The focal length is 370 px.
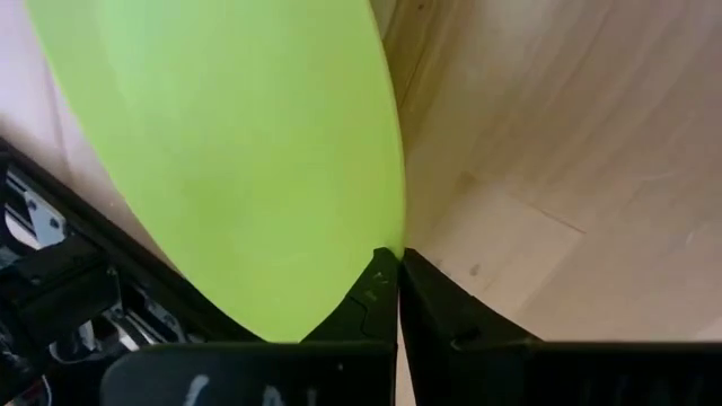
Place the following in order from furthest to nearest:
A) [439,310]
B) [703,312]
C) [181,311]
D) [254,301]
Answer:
[181,311] > [254,301] > [703,312] > [439,310]

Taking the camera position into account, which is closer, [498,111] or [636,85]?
[636,85]

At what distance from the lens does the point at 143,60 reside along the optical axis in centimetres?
17.3

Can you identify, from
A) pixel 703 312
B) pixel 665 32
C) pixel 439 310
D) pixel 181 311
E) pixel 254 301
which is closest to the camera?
pixel 439 310

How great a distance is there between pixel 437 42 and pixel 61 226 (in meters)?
0.32

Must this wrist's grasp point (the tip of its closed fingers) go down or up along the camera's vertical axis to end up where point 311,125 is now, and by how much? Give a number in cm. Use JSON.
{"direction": "up", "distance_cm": 4.9}

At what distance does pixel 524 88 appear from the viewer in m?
0.13

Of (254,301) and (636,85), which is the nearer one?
(636,85)

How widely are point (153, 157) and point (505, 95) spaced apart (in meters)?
0.17

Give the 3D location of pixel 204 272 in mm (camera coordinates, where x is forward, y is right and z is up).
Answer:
(196, -86, -35)

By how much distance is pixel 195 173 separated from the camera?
0.608 feet

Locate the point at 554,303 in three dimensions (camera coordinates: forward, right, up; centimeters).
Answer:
(15.4, 8.1, -4.1)

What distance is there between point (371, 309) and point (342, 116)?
73 millimetres

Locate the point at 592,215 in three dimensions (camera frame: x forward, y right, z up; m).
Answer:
(0.133, 0.084, -0.003)

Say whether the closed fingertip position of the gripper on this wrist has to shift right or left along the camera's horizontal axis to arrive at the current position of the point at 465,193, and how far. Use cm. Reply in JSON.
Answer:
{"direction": "right", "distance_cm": 3.2}

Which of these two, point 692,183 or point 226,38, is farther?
point 226,38

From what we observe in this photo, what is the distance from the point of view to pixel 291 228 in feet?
0.53

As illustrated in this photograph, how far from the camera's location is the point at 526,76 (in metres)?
0.12

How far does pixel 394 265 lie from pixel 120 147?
179mm

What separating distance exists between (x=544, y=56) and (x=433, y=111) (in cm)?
4.2

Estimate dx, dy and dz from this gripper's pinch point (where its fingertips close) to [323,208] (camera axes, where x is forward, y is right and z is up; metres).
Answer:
(0.036, -0.026, 0.019)

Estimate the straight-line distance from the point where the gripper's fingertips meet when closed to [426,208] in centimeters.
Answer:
5.9

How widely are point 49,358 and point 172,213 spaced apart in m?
0.17

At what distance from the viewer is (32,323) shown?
0.24 metres

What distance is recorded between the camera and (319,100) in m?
0.13

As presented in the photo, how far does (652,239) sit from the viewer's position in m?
0.13

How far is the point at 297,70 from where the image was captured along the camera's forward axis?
13.0 cm
